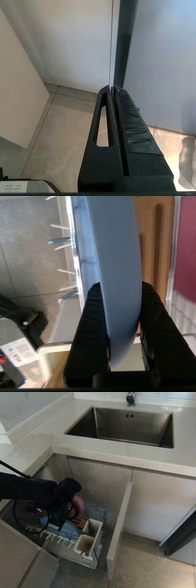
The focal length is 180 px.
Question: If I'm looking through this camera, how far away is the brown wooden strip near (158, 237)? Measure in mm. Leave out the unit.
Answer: 167

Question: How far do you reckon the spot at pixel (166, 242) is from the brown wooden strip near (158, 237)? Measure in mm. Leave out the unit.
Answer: 9

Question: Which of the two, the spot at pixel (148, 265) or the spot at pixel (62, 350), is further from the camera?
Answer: spot at pixel (62, 350)

